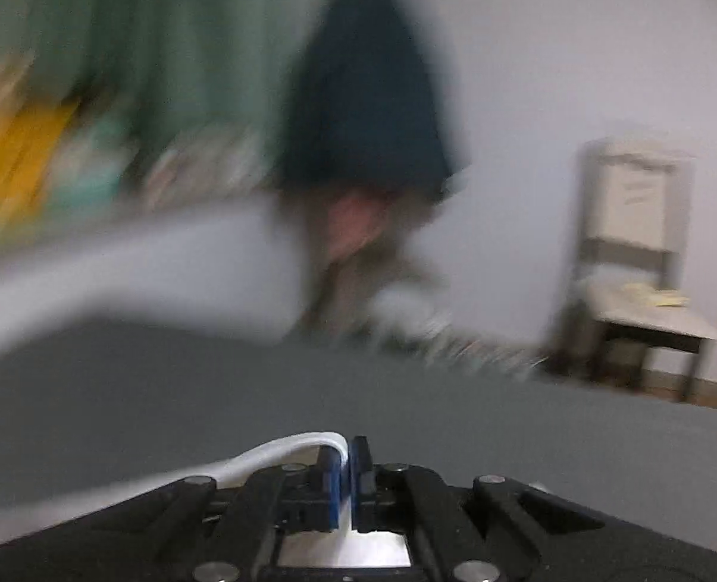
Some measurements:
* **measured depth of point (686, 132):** 1.34 m
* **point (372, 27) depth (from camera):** 1.22 m
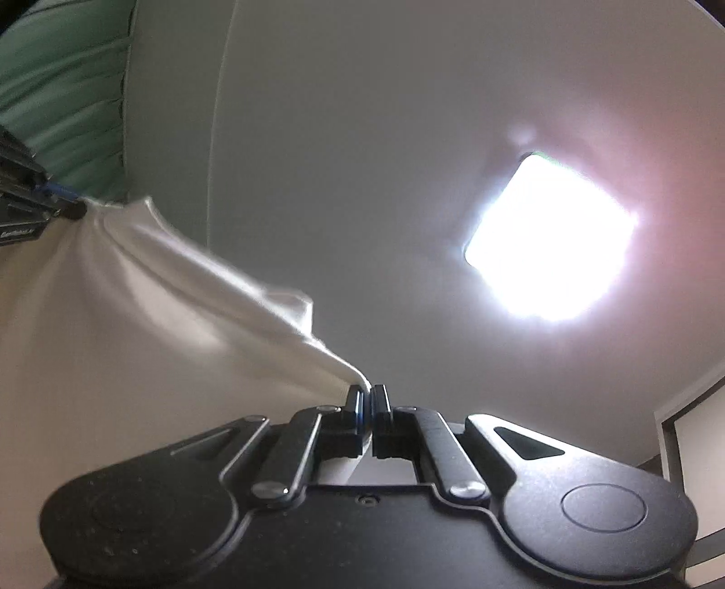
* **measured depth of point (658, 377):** 1.30 m
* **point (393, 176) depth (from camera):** 1.17 m
